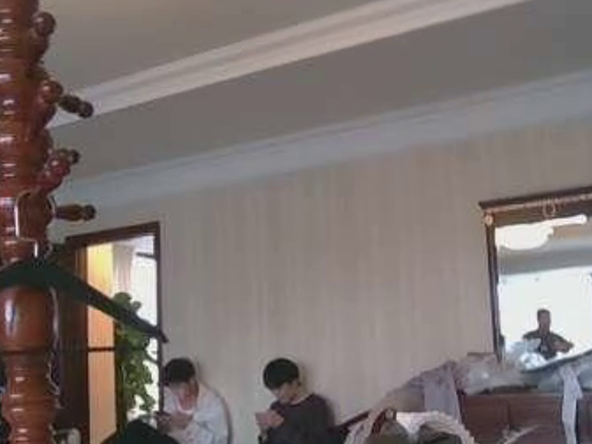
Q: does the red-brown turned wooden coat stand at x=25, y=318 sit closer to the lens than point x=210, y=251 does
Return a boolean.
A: True
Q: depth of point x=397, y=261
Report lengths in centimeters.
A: 403.4 cm.
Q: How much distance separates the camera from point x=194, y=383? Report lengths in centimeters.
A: 451.7 cm.
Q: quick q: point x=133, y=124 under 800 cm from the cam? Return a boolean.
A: True
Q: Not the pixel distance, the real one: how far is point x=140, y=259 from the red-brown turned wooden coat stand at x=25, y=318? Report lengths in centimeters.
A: 431.5 cm.
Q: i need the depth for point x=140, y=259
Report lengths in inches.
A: 206.0 in.
